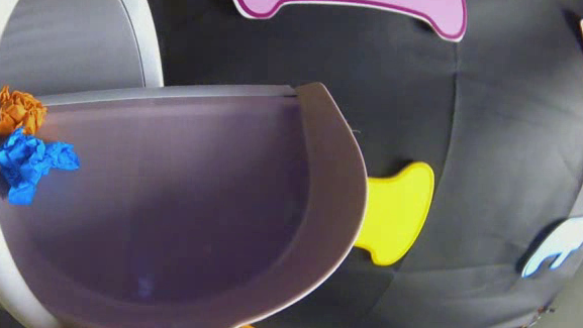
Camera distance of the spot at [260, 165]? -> Roughly 0.178 m.
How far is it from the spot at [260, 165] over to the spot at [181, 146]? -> Roughly 0.045 m.
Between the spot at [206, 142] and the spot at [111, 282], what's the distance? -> Roughly 0.099 m.
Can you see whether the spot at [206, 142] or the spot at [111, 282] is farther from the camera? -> The spot at [206, 142].
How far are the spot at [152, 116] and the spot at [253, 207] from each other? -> Roughly 0.081 m.
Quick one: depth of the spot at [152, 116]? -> Roughly 0.167 m.
